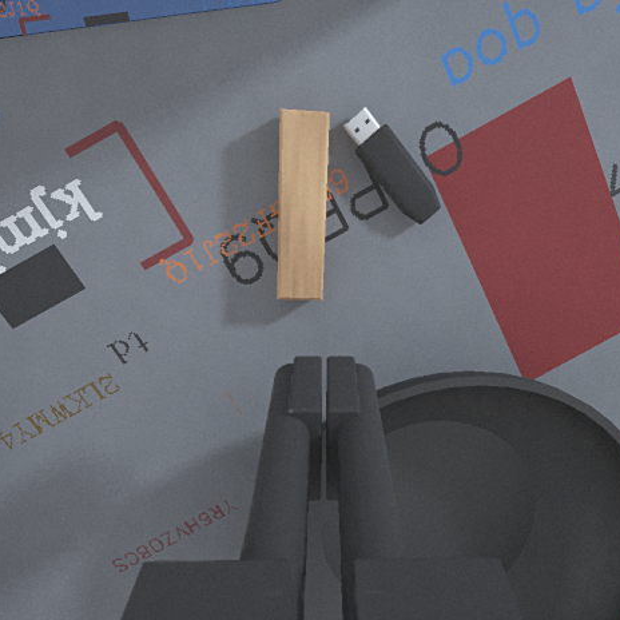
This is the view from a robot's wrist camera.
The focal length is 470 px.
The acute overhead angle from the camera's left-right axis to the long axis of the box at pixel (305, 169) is 88 deg.
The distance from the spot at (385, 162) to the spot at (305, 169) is 1 inch.
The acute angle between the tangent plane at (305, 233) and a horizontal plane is 0 deg.
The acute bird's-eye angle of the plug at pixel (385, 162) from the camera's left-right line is 49 deg.
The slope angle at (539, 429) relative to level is 34 deg.
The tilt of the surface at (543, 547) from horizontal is 28 deg.
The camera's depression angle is 77 deg.
